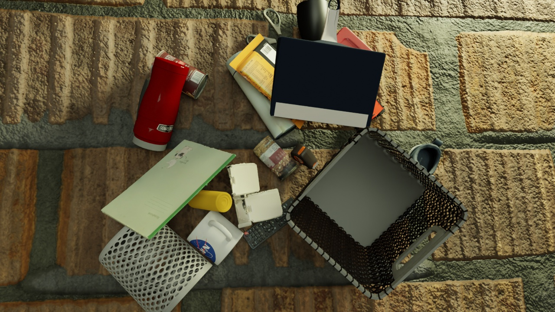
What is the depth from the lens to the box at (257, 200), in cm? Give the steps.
Edge pixels: (238, 163), (250, 225)
Actual size parallel to the image plane ≈ 13.9 cm
Apparent size = √((250 - 238)² + (225 - 163)²) = 63 px
Focal length ≈ 400 px
Distance from the camera = focal length × actual size / apparent size = 400 × 13.9 / 63 = 88.3 cm
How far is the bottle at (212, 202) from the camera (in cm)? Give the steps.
Edge pixels: (191, 199), (231, 205)
Actual size parallel to the image plane ≈ 9.1 cm
Apparent size = √((231 - 191)² + (205 - 199)²) = 40 px
Distance from the camera = focal length × actual size / apparent size = 400 × 9.1 / 40 = 91.0 cm
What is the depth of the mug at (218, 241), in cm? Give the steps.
Edge pixels: (199, 223), (231, 250)
Actual size parallel to the image plane ≈ 9.4 cm
Apparent size = √((231 - 199)² + (250 - 223)²) = 42 px
Distance from the camera = focal length × actual size / apparent size = 400 × 9.4 / 42 = 89.5 cm
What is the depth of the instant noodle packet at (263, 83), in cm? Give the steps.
Edge pixels: (233, 59), (303, 123)
Actual size parallel to the image plane ≈ 23.2 cm
Apparent size = √((303 - 233)² + (123 - 59)²) = 95 px
Distance from the camera = focal length × actual size / apparent size = 400 × 23.2 / 95 = 97.7 cm
